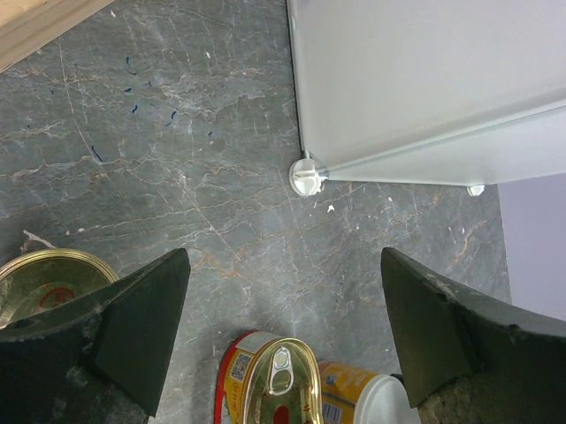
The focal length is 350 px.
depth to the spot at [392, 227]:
42.8 centimetres
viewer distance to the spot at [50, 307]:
16.5 centimetres
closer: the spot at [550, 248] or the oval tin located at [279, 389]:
the oval tin located at [279, 389]
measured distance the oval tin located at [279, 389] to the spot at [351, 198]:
21.3 centimetres
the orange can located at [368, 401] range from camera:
25.6 centimetres
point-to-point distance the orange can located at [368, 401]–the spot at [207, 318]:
13.5 centimetres
